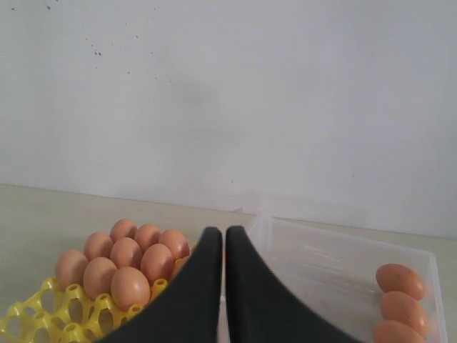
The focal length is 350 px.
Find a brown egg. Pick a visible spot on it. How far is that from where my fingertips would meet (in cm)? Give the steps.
Where the fingertips would meet: pixel (225, 250), depth ≈ 12.0 cm
Brown egg: pixel (72, 264), depth ≈ 46.3 cm
Forward = object depth - fingertip depth = 46.3 - 12.0 = 34.3 cm
Right of the fingertips ≈ -20.1 cm
Down from the fingertips ≈ 10.8 cm
Distance = √(forward² + right² + down²) = √(34.3² + (-20.1)² + 10.8²) = 41.2 cm
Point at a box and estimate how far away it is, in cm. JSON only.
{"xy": [327, 267], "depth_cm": 55.0}
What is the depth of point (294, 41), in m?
0.584
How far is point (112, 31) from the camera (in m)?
0.676
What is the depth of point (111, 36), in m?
0.680
